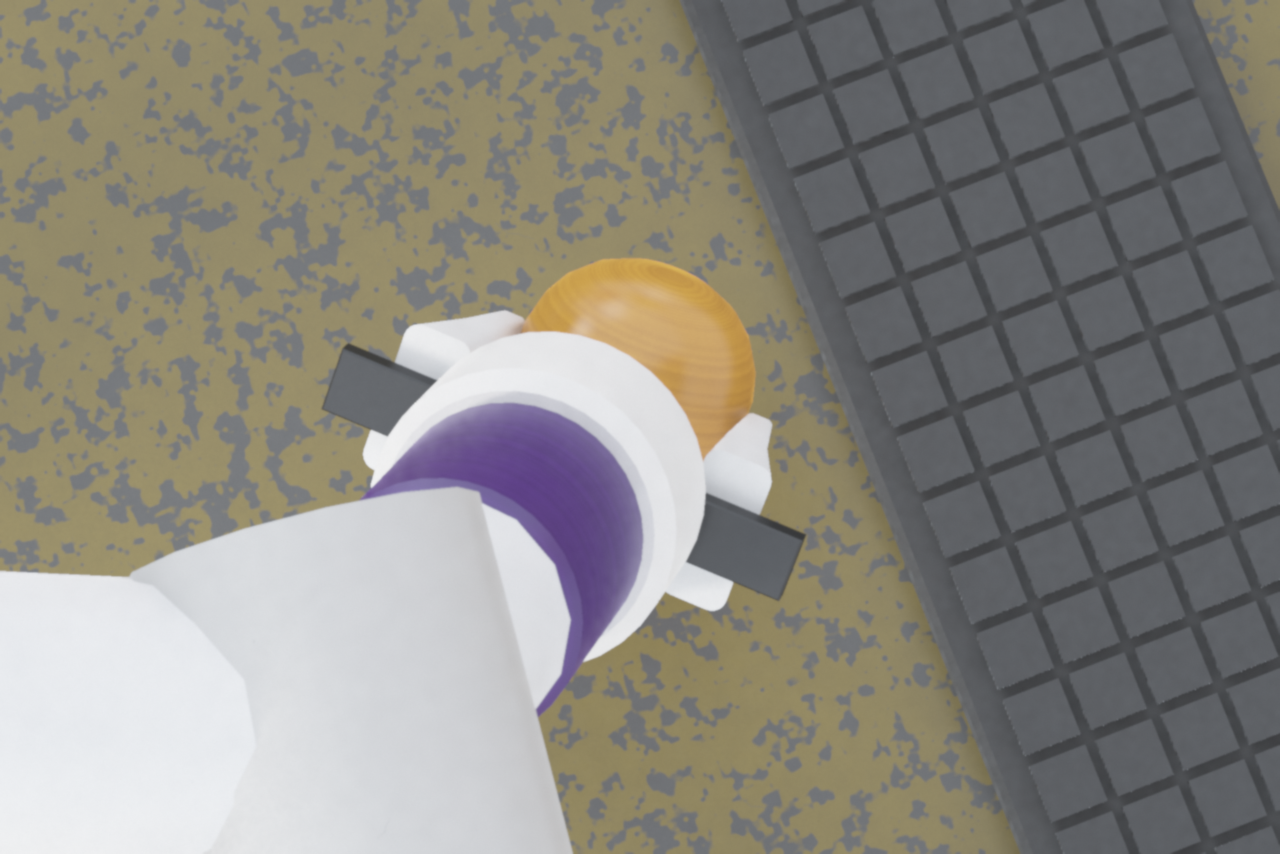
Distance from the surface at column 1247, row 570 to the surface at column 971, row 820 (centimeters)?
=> 10.0cm
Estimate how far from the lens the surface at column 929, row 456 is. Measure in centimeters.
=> 117.5cm
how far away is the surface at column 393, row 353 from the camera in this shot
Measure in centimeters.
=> 119.7cm
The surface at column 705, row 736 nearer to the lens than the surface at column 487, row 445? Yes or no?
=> No
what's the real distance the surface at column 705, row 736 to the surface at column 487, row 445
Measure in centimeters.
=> 25.2cm
